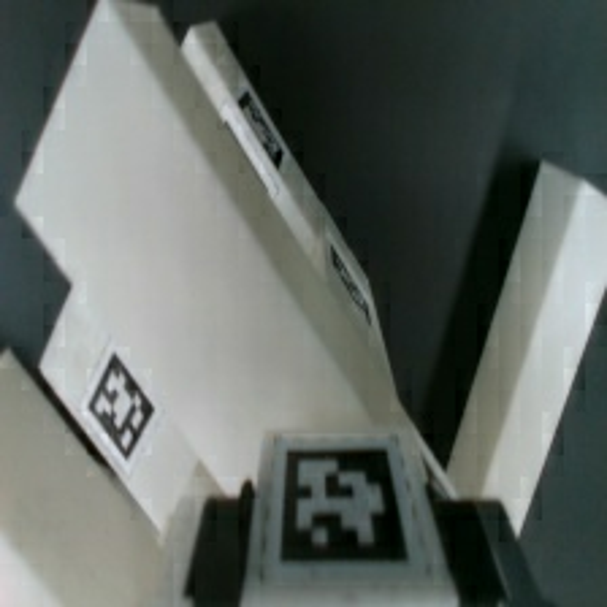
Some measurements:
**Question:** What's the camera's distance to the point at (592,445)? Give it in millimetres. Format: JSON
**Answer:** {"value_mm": 202}

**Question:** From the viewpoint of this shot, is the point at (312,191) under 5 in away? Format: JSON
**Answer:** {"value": false}

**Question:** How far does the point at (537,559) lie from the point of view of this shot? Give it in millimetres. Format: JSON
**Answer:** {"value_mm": 213}

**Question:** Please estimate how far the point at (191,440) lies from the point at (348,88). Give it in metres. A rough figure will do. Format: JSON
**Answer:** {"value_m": 0.11}

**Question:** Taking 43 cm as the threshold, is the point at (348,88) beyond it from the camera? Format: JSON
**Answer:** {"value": false}

